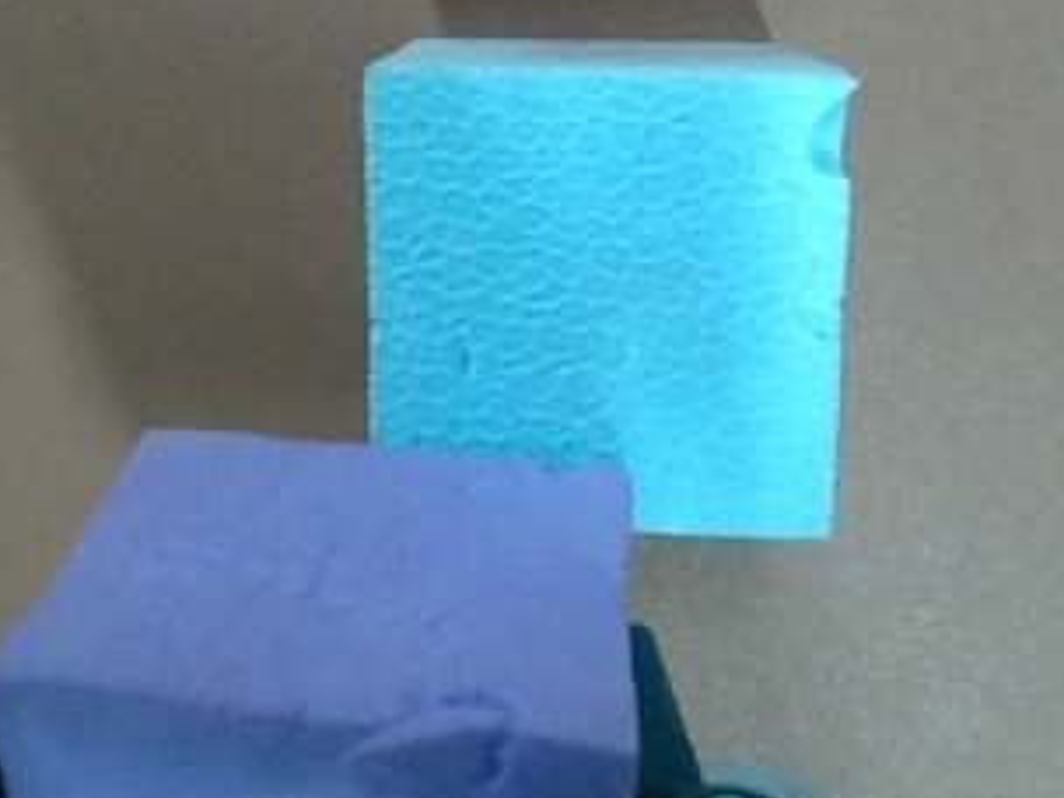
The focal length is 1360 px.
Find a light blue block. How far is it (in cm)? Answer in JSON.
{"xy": [603, 222], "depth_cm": 16.5}
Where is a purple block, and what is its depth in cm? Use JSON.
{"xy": [316, 722], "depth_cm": 12.0}
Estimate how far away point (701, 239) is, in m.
0.164
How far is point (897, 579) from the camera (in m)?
0.233
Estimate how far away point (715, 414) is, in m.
0.168
